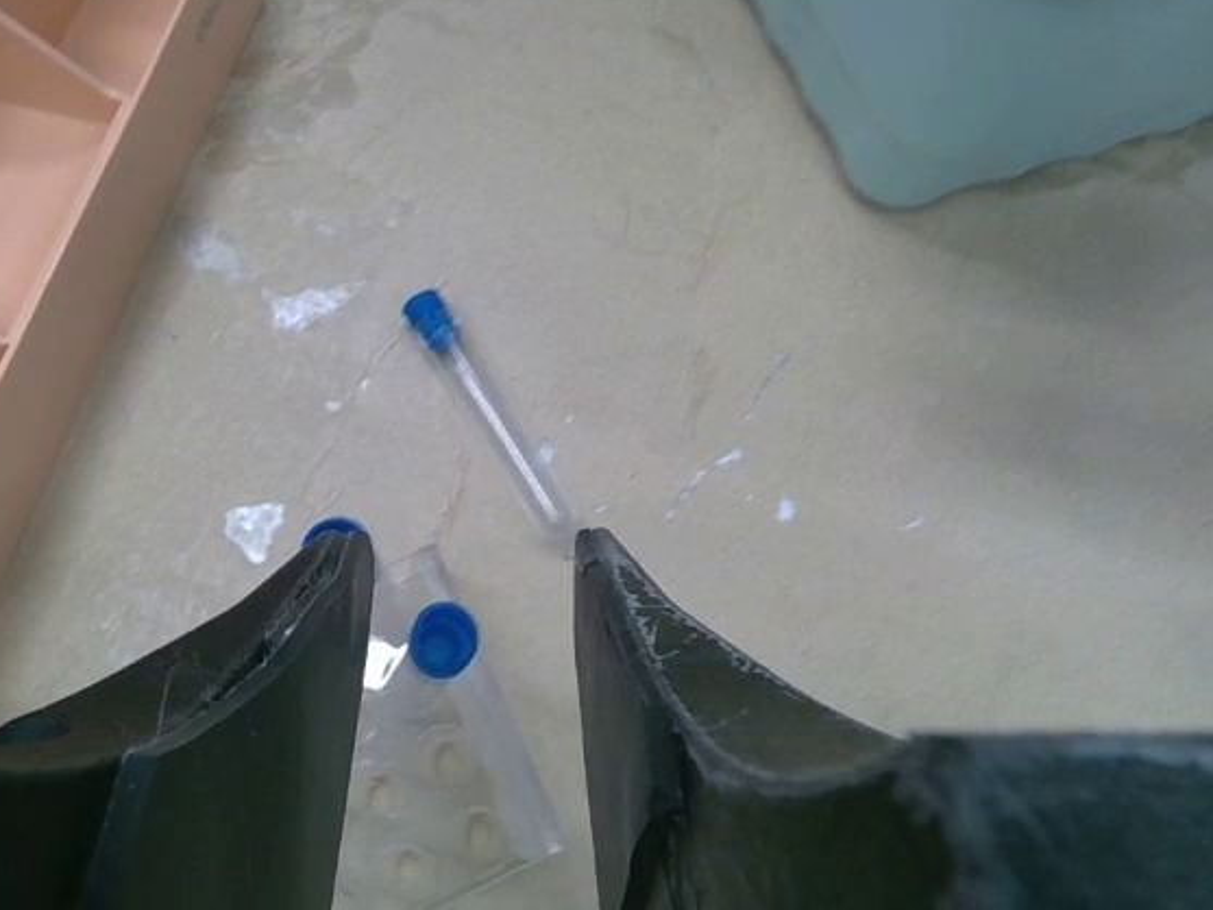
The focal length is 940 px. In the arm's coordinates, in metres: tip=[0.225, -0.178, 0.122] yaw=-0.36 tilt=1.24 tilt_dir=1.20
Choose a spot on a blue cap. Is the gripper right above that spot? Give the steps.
Blue cap: pixel (445, 636)
Going straight down, the gripper lands at: (472, 658)
Gap right in the picture ≈ -0.005 m
Gap up in the picture ≈ -0.008 m, after correcting for the viewing angle (in raw pixels, the point is above the landing spot)
Picture right, in the arm's axes = (cos(yaw), sin(yaw)) = (cos(-0.36), sin(-0.36)) = (0.936, -0.352)
Picture up, in the arm's axes = (-sin(yaw), cos(yaw)) = (0.352, 0.936)
Move = gap right * picture right + gap up * picture up = -0.005 * (0.936, -0.352) + (-0.008) * (0.352, 0.936) = (-0.007, -0.006) m
Target = tip + move = (0.225, -0.178) + (-0.007, -0.006) = (0.218, -0.184) m
Distance to move = sqrt((-0.007)^2 + (-0.006)^2) = 0.009 m
Lined up (within 0.02 m)? 0.009 < 0.02, so yes
